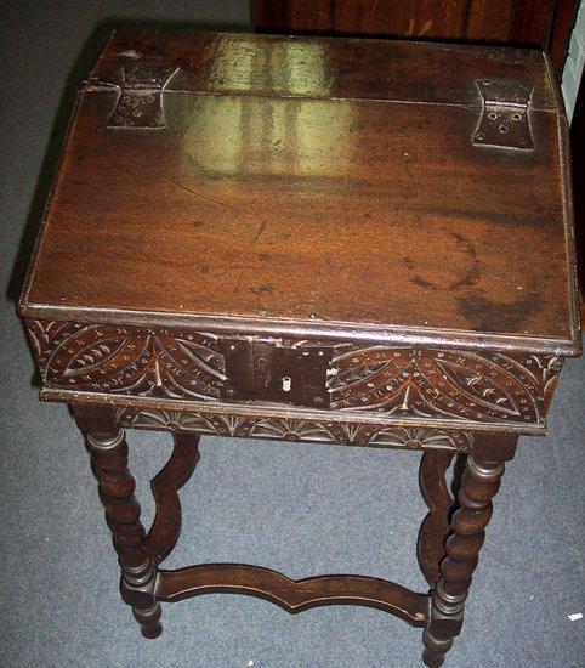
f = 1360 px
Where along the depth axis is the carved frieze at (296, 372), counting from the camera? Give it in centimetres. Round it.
Somewhere near 173 centimetres.
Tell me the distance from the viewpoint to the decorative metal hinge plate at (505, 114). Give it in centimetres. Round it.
Its depth is about 190 centimetres.
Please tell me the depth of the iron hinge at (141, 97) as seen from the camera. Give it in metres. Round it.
That's 1.93 metres.
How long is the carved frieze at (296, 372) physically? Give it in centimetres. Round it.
Approximately 66 centimetres.
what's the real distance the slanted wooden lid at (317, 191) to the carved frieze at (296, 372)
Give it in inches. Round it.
Just about 10 inches.
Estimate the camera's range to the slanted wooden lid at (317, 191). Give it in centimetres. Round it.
I'd estimate 181 centimetres.
